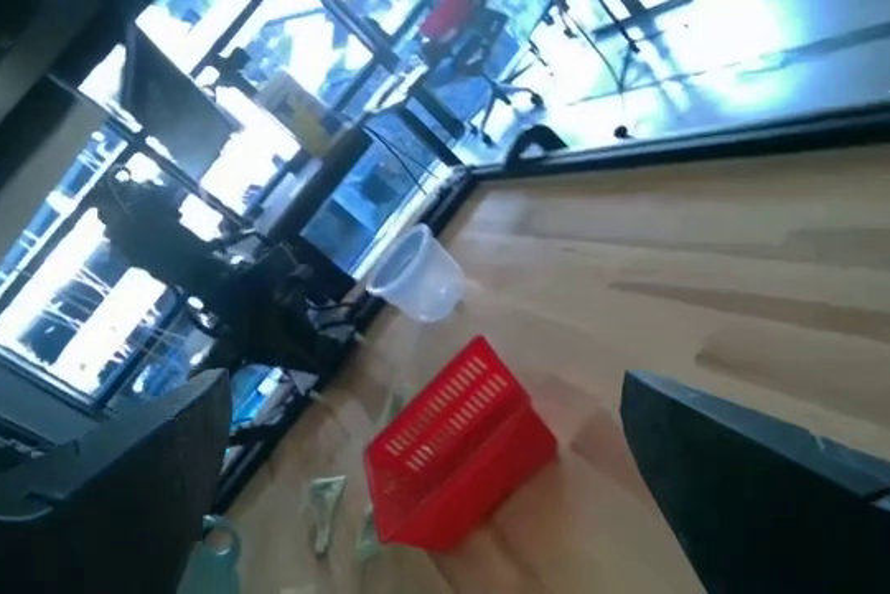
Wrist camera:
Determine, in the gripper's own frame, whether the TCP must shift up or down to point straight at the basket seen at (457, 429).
down
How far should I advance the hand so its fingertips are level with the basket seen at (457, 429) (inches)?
12.1
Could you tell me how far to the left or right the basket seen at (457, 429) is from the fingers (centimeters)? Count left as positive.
-5.5
